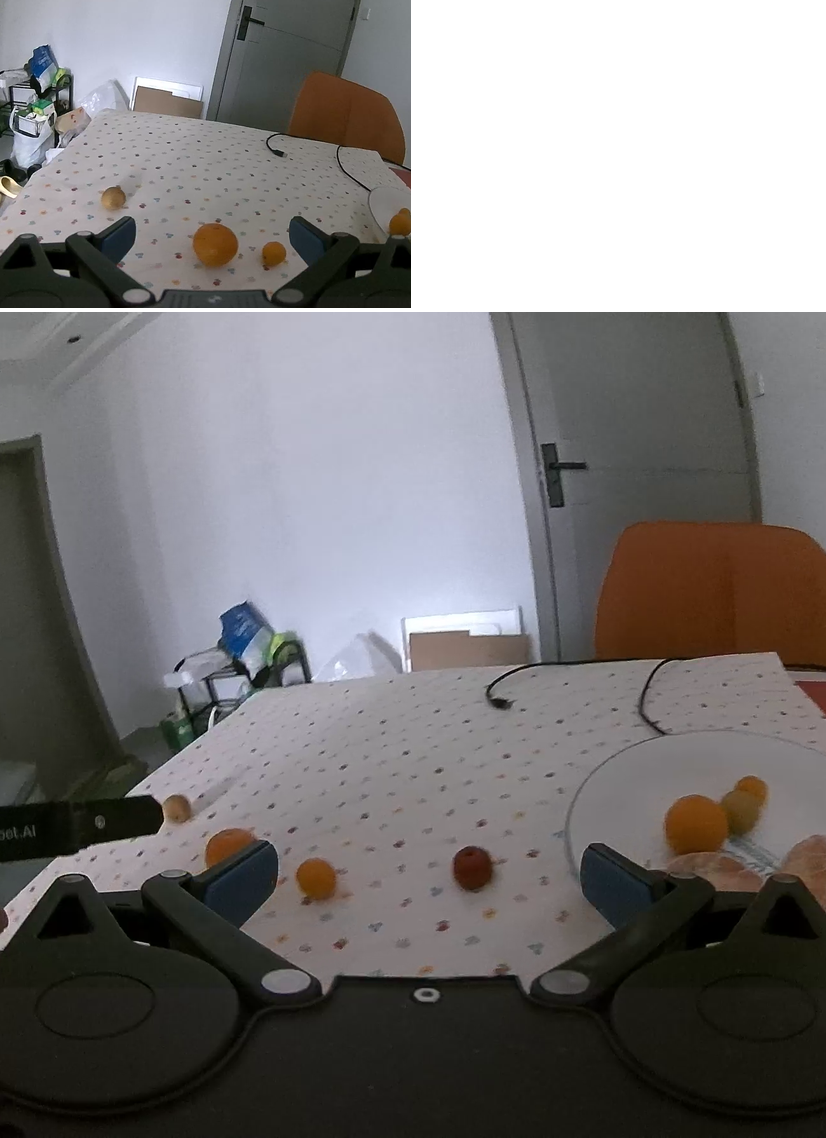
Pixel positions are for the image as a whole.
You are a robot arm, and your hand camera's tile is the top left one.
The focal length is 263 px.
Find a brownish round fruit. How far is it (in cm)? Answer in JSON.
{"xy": [113, 198], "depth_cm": 26.6}
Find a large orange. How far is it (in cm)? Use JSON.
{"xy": [215, 243], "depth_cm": 22.5}
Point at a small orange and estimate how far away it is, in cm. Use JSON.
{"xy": [274, 253], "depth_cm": 24.4}
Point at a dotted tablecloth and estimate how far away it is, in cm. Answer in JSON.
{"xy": [202, 162], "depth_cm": 41.0}
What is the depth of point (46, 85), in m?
1.41
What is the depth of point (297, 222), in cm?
12.8
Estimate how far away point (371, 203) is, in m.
0.33
